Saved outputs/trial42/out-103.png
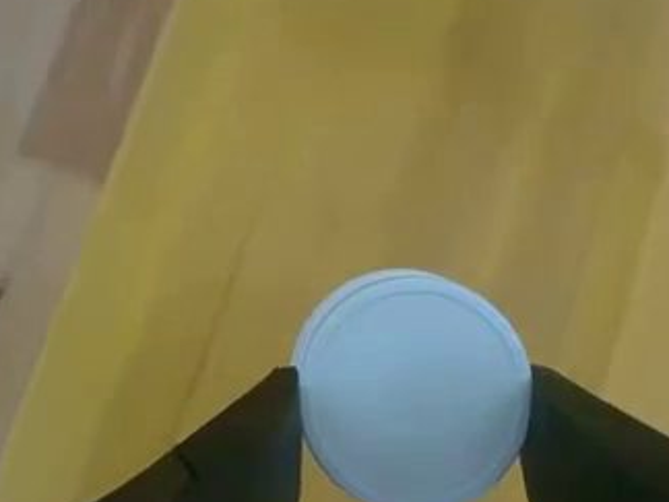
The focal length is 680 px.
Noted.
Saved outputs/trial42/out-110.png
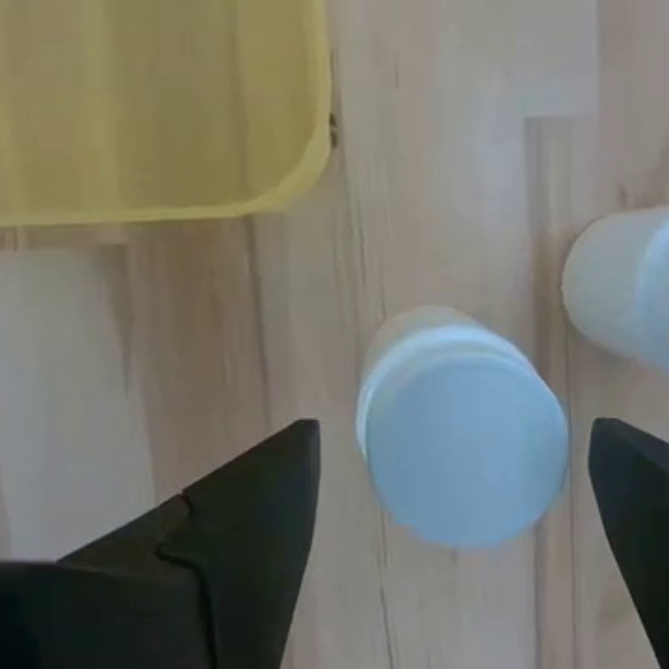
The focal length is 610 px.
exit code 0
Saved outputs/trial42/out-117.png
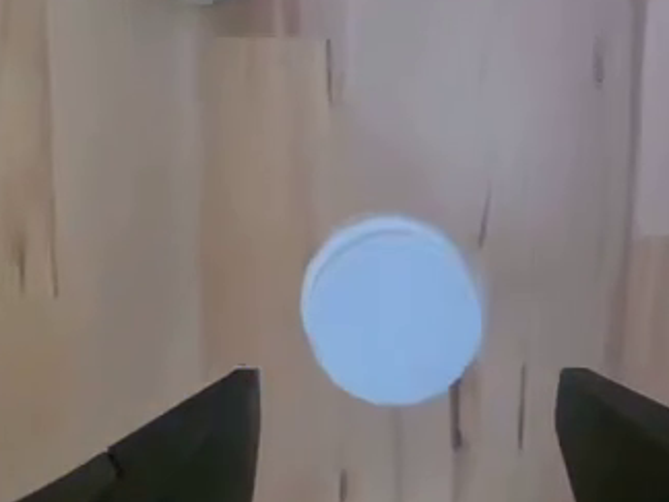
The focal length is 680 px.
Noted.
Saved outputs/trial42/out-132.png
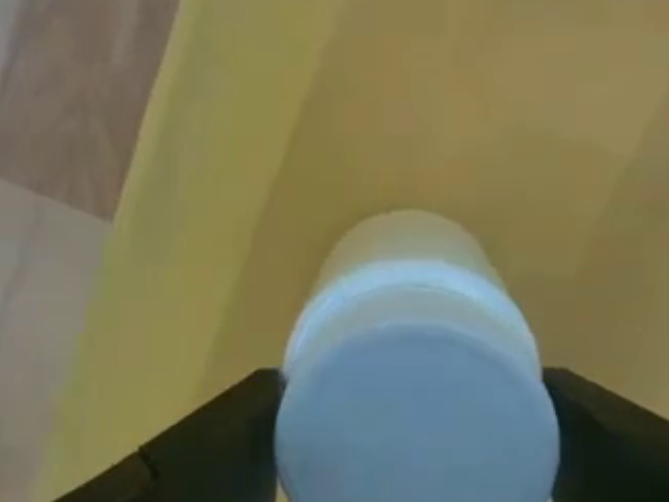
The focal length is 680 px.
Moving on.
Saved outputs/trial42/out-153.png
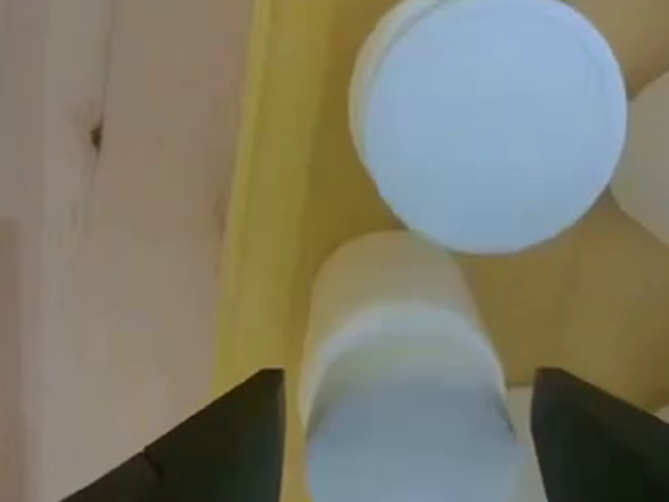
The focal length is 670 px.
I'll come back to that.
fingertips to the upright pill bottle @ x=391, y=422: 0.6 centimeters
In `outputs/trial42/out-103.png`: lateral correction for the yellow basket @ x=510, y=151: Right
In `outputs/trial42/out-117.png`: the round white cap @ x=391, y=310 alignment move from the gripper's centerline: 0.2 centimeters left; 0.2 centimeters up
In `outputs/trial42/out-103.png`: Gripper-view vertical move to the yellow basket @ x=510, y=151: Up
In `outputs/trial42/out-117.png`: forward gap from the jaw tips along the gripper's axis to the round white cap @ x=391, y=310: 2.9 centimeters
